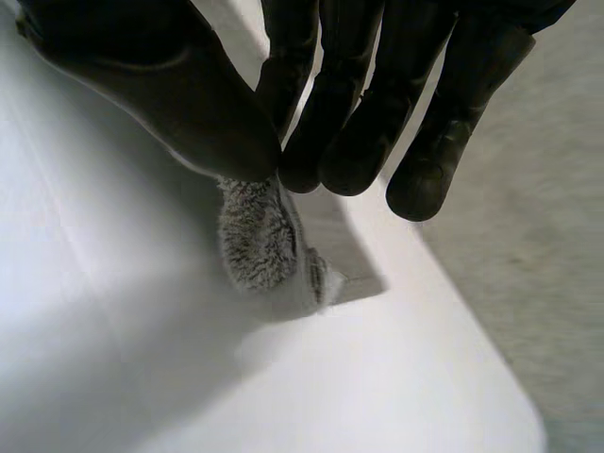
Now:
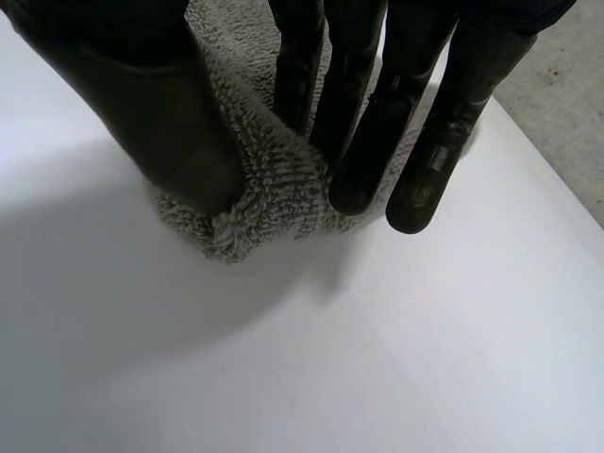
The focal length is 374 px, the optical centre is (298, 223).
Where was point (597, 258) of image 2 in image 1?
[452, 329]
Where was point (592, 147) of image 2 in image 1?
[458, 232]
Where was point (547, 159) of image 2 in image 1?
[426, 239]
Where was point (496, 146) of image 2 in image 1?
[372, 227]
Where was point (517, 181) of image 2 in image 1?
[385, 259]
